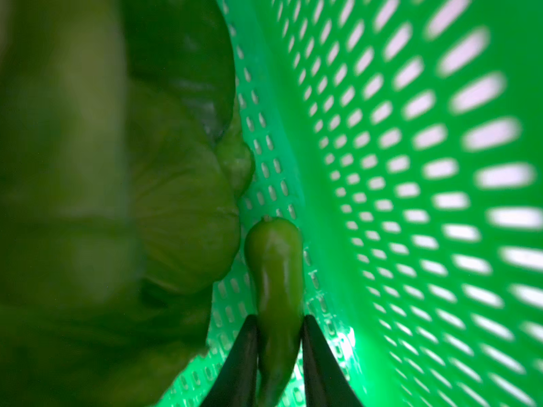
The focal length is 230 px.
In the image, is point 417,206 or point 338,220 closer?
point 417,206

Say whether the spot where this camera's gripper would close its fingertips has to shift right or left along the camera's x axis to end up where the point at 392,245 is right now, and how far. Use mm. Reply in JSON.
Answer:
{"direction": "right", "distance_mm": 39}

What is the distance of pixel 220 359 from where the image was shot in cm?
11.9

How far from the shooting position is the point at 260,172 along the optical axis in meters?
0.115

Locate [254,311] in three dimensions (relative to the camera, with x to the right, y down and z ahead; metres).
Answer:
(-0.008, 0.051, 0.117)

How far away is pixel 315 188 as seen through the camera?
0.364 feet

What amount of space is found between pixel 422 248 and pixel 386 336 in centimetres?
5.7

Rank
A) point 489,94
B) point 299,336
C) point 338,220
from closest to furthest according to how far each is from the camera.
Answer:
point 489,94
point 299,336
point 338,220

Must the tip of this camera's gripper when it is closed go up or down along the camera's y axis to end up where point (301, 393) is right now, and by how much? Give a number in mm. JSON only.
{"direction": "down", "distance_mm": 40}

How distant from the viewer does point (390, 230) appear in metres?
0.075

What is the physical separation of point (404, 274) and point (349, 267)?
0.034 m

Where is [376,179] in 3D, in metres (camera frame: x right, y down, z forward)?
(0.035, -0.007, 0.074)

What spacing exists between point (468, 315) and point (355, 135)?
5.7 centimetres

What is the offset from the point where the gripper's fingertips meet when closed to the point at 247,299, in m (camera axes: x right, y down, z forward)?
(-0.015, -0.004, 0.022)

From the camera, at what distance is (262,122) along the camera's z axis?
0.379 ft

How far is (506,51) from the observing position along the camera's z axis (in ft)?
0.114

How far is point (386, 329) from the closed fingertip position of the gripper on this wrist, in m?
0.049

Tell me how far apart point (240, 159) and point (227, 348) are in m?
0.090

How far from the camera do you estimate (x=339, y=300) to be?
116 millimetres

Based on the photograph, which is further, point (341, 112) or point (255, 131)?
point (255, 131)

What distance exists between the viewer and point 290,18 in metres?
0.092

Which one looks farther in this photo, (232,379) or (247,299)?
(247,299)

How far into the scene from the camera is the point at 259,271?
0.083 m

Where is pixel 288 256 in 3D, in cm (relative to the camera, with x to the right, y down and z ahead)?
(0.6, 1.8, 8.2)

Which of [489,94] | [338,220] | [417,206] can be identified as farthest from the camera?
[338,220]

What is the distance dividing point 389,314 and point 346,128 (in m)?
0.073
